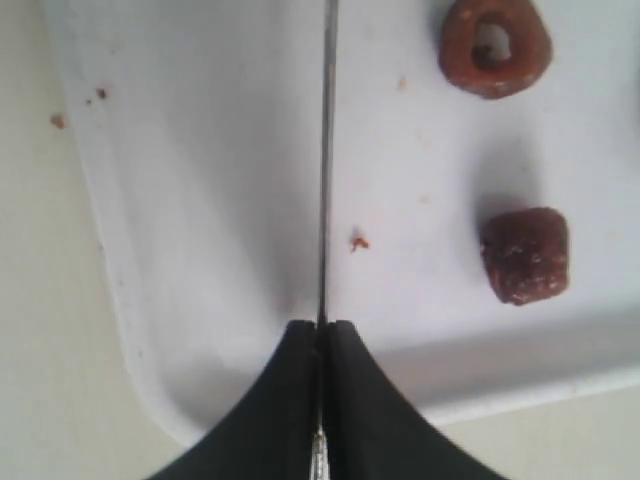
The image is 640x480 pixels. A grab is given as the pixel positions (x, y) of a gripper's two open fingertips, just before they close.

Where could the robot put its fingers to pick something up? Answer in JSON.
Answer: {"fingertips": [[441, 264], [580, 236]]}

